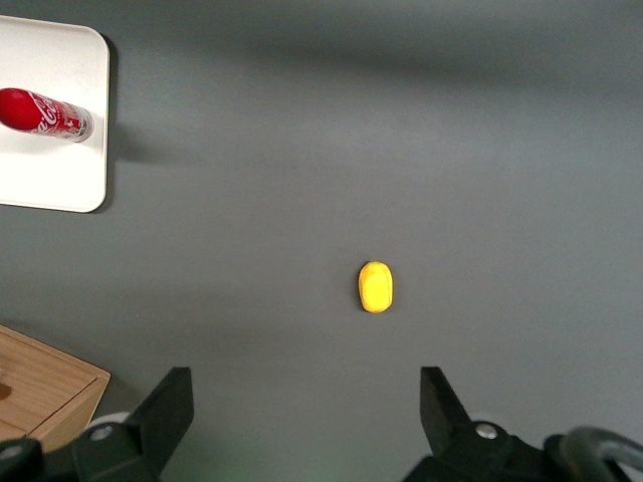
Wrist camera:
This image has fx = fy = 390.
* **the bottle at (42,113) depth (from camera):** 0.47 m.
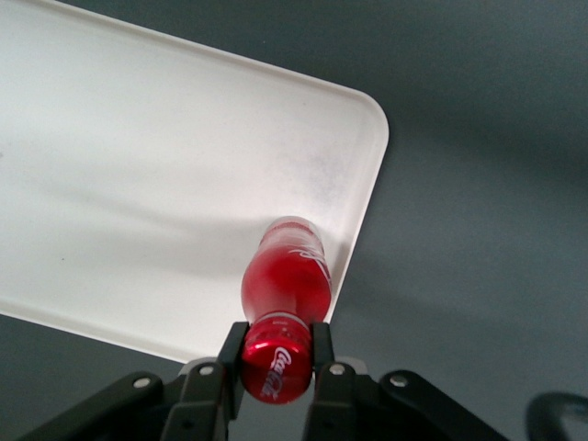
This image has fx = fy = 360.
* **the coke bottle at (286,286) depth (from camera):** 0.17 m.
